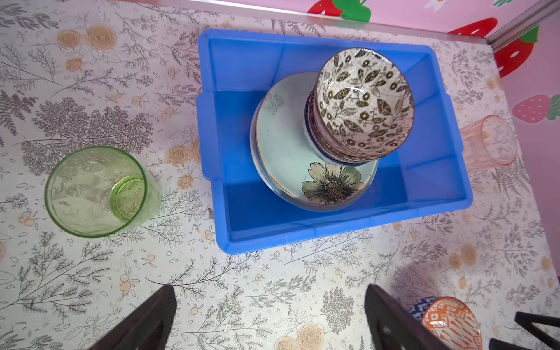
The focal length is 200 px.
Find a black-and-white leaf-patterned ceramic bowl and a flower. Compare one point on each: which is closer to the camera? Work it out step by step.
Black-and-white leaf-patterned ceramic bowl: pixel (362, 94), depth: about 25.2 cm
Flower: pixel (102, 37), depth: about 29.9 cm
Depths: 25.2 < 29.9
Closer: black-and-white leaf-patterned ceramic bowl
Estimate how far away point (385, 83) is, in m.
0.232
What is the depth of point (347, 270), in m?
0.330
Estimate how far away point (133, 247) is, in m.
0.268
